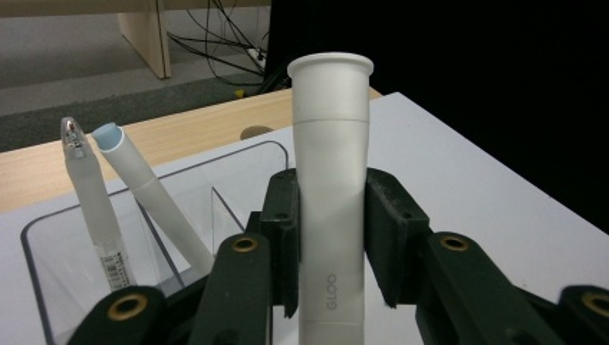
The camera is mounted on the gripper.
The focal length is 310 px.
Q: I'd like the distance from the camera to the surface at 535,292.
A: It's 27.4 cm away.
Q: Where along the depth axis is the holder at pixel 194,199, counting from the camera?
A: The depth is 18.0 cm.
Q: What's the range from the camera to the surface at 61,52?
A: Roughly 161.2 cm from the viewpoint.
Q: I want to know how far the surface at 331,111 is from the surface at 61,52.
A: I get 208.5 cm.
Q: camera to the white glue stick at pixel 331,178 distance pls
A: Around 7.8 cm.
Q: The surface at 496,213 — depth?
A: That's 33.8 cm.
